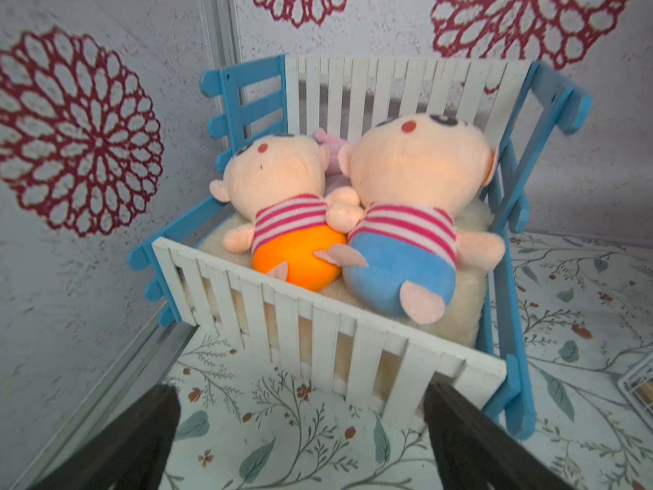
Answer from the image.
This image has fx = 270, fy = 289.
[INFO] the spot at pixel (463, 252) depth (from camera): 0.209 metres
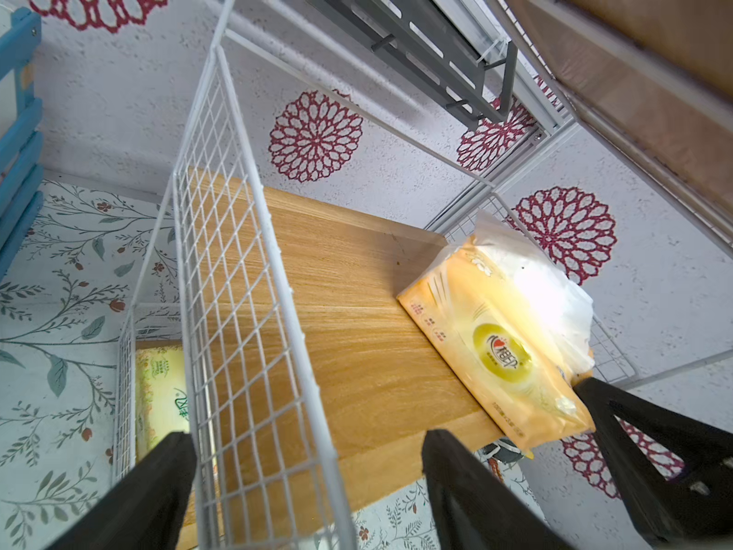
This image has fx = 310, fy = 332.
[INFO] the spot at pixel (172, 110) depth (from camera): 0.385 metres
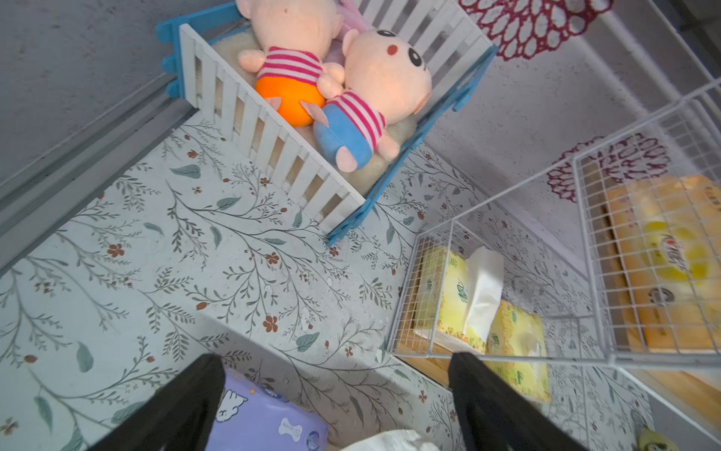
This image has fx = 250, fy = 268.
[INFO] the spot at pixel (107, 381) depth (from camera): 0.225 metres
